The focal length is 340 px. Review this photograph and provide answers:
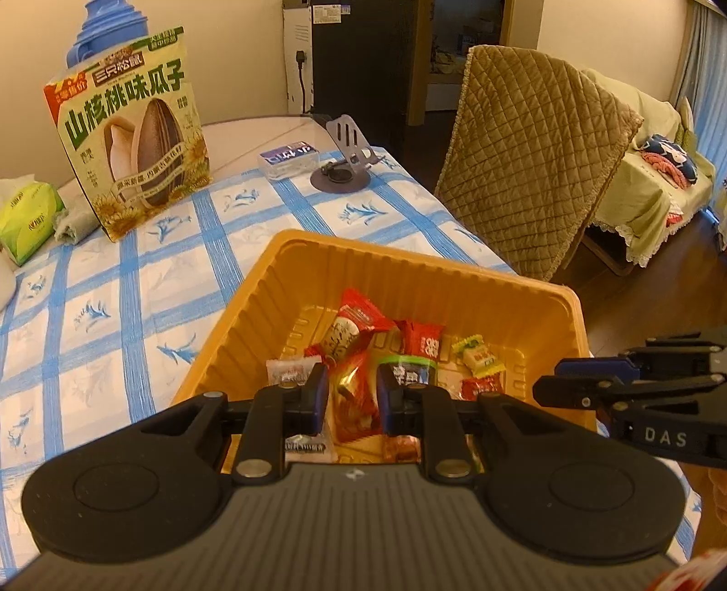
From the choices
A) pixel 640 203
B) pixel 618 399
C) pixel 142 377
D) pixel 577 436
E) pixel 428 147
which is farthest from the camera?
pixel 428 147

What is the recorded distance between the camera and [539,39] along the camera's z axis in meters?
1.173

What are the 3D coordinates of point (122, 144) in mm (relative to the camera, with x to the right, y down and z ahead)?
(-297, -185, 312)

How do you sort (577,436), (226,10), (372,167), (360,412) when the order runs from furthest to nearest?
1. (226,10)
2. (372,167)
3. (360,412)
4. (577,436)

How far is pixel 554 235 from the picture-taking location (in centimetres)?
65.9

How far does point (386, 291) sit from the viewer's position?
29.4 centimetres

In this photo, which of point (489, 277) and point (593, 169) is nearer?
point (489, 277)

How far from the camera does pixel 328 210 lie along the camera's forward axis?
422 mm

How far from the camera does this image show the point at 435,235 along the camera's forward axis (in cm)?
39.4

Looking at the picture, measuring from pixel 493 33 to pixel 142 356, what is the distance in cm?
445.9

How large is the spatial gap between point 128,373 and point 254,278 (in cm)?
15.8

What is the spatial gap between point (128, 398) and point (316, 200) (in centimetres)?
32.6

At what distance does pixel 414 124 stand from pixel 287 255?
2709mm

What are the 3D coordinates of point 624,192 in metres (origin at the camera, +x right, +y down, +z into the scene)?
(1.272, -0.489, 1.240)

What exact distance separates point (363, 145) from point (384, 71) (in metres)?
0.527

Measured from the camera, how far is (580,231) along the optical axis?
2.155 feet

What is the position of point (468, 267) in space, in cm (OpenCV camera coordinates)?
(8.6, -2.3, 26.9)

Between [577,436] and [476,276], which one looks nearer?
[577,436]

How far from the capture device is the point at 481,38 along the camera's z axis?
9.967ft

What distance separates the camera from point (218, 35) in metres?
0.739

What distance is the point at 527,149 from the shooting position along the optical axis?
0.639 meters

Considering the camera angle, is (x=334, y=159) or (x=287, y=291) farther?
(x=334, y=159)

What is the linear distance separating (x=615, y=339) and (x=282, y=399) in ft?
5.335
